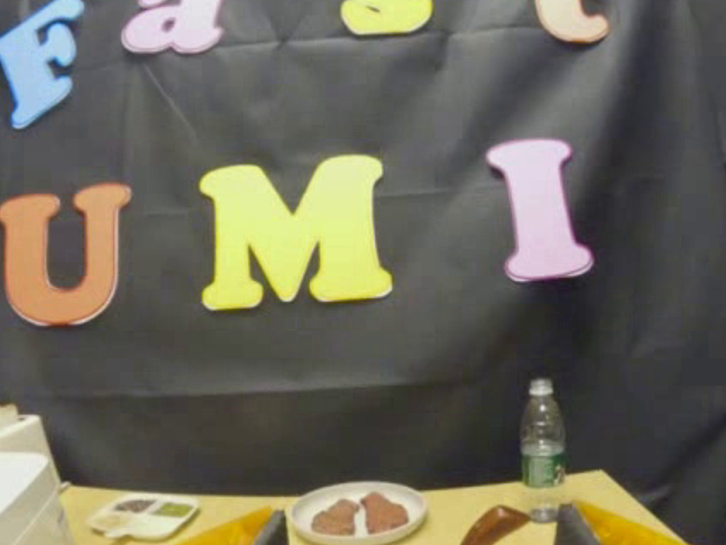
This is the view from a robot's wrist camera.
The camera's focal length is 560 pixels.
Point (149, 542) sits 68 cm from the camera.
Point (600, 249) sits 100 cm from the camera.
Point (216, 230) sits 104 cm from the camera.
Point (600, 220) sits 100 cm from the camera.
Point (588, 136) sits 100 cm from the camera.
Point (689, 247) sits 96 cm from the camera.
